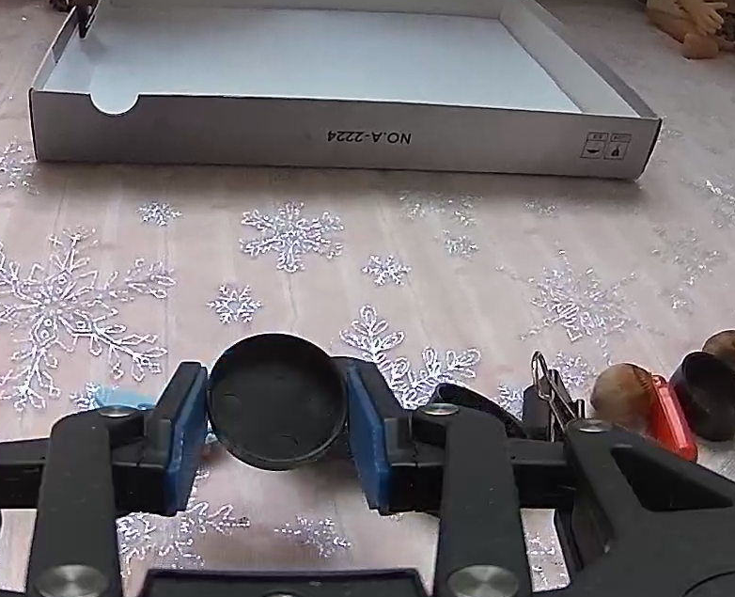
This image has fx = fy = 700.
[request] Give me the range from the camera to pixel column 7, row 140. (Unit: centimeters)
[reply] 29.2 cm.
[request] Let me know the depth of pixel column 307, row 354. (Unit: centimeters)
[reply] 16.5 cm.
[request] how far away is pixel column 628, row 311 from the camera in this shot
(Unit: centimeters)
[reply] 27.1 cm.
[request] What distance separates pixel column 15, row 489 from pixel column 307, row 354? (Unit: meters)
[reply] 0.085 m.
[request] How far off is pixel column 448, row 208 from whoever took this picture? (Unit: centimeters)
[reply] 30.4 cm.
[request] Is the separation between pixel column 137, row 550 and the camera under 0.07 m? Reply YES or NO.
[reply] NO.
